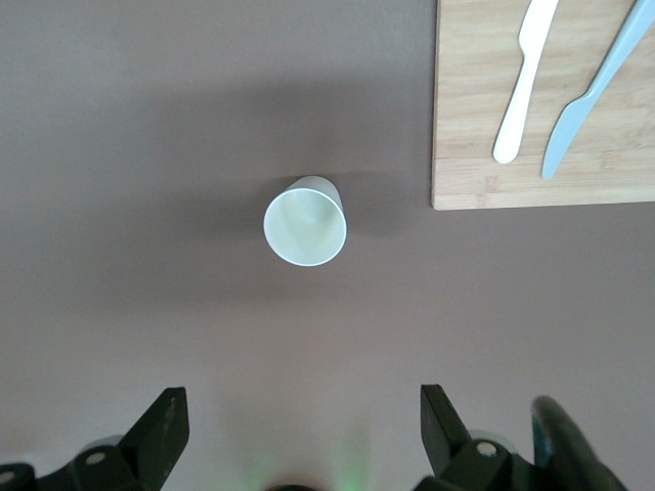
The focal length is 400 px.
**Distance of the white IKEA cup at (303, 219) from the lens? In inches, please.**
17.4 in

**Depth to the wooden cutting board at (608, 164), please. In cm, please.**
38.8 cm

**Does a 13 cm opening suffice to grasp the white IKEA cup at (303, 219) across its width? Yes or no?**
yes

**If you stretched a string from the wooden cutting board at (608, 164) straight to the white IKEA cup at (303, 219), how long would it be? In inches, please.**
12.4 in

